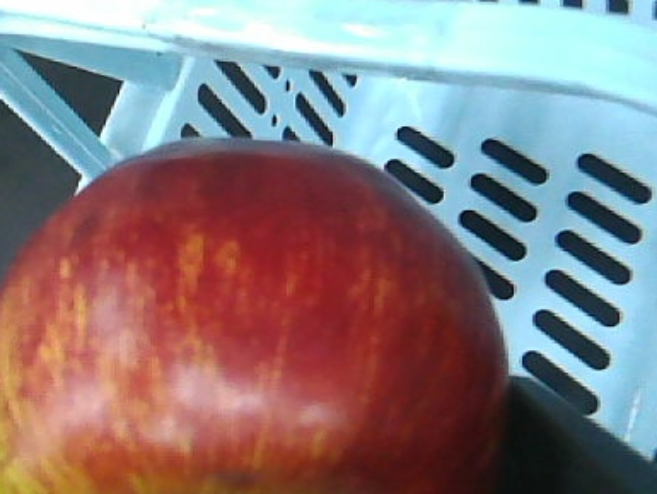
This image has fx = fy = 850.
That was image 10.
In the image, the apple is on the left.
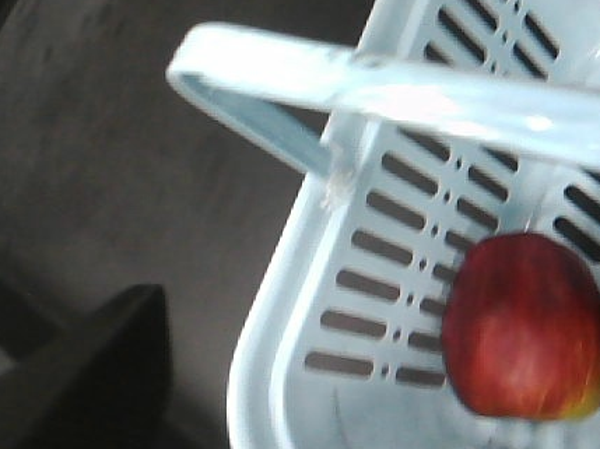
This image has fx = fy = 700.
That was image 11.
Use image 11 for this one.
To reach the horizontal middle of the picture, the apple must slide left.
